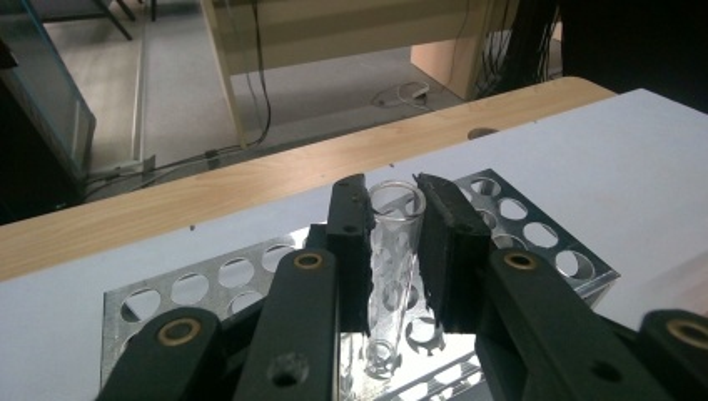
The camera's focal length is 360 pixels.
Is distance camera to pixel (69, 64) smaller than 1700 millimeters?
[A] Yes
[B] No
Answer: [B]
What's the distance from my viewpoint to the metal rack at (209, 279)?
[A] 186 millimeters
[B] 385 millimeters
Answer: [A]
pixel (194, 64) vs pixel (149, 236), which is further away
[A] pixel (194, 64)
[B] pixel (149, 236)
Answer: [A]
